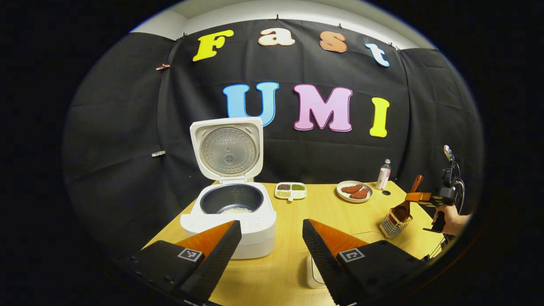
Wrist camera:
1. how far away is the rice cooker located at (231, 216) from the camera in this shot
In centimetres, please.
roughly 27.3 cm
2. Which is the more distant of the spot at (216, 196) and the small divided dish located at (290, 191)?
the small divided dish located at (290, 191)
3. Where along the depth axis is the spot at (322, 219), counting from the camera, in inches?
roughly 18.2 in
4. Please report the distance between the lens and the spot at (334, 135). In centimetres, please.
roughly 76.1 cm
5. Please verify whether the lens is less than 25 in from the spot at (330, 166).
no
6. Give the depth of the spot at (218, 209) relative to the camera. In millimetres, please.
roughly 439 mm
